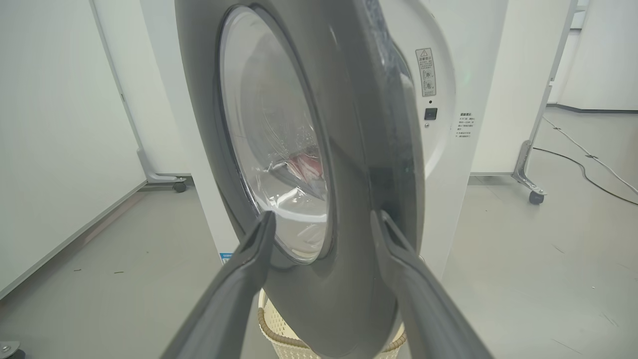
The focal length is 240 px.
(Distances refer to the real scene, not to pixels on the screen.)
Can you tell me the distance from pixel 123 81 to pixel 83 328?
95.5cm

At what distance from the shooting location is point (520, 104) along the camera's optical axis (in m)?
0.990

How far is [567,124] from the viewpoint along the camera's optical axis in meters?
2.075

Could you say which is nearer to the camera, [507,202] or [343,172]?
[343,172]

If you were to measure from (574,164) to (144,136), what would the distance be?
2.390 m

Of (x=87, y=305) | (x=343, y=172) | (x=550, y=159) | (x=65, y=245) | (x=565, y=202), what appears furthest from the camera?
(x=550, y=159)

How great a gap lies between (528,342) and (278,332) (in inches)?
22.30

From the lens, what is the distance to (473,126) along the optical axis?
1.474ft

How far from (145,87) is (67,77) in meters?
0.261

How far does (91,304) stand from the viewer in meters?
0.668

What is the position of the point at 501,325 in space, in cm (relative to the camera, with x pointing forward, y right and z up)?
(57.5, 43.5, -32.3)

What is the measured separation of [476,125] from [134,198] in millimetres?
1503

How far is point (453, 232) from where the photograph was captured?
56.6cm

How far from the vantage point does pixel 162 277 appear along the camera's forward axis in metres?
0.758

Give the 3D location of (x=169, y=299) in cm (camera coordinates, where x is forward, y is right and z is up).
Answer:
(68.2, -43.4, -30.5)

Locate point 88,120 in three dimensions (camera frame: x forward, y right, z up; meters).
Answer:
(0.891, -0.893, 0.277)

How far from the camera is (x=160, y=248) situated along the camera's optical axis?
0.887m

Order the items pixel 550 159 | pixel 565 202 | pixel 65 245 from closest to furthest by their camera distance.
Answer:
pixel 65 245 → pixel 565 202 → pixel 550 159

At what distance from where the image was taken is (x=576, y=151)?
1566 millimetres

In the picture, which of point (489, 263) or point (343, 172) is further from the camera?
point (489, 263)

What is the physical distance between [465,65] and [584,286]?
0.745m

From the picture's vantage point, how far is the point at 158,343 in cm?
56.9

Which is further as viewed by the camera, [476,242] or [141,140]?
[141,140]
